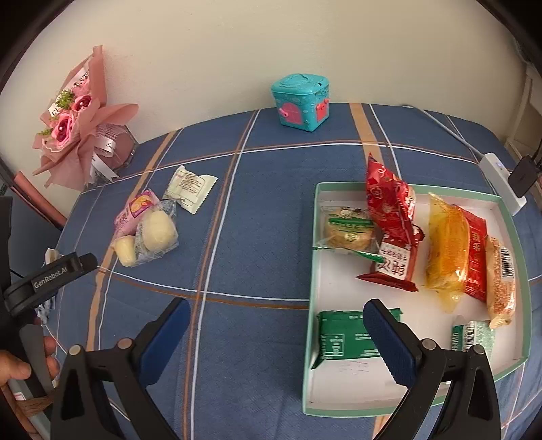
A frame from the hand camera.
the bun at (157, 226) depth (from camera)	23.9 centimetres
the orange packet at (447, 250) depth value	14.1 centimetres
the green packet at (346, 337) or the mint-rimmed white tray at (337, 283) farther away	The mint-rimmed white tray
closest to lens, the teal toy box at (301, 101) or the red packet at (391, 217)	The red packet
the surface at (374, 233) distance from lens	18.5 centimetres
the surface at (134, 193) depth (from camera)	35.4 centimetres
